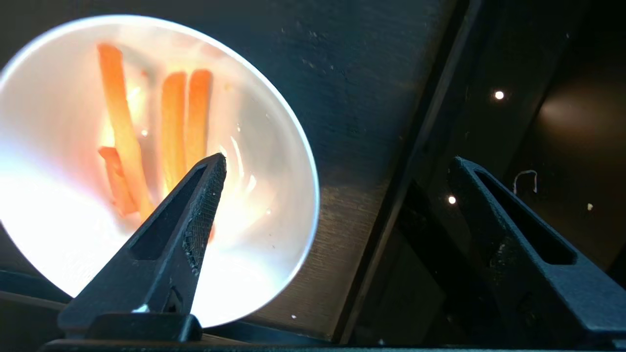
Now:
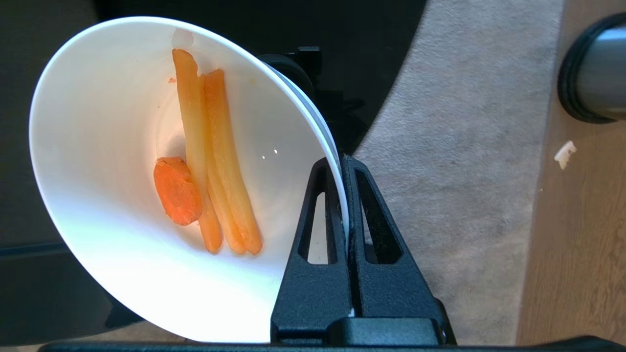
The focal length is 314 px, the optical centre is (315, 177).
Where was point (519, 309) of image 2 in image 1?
out of view
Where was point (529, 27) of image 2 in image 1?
out of view
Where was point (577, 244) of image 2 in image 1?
out of view
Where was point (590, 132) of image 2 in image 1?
out of view
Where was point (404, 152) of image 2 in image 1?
hidden
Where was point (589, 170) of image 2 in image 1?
out of view
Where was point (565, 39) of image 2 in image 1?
out of view
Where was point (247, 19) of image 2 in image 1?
out of view
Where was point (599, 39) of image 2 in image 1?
out of view
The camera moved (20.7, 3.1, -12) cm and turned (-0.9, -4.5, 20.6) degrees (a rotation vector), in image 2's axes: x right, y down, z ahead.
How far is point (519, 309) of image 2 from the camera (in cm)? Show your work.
In image 1: out of view, so can't triangulate
Depth by eye ≈ 91.9 cm
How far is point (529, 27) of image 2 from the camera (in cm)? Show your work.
In image 1: out of view, so can't triangulate
Depth by eye ≈ 66.1 cm
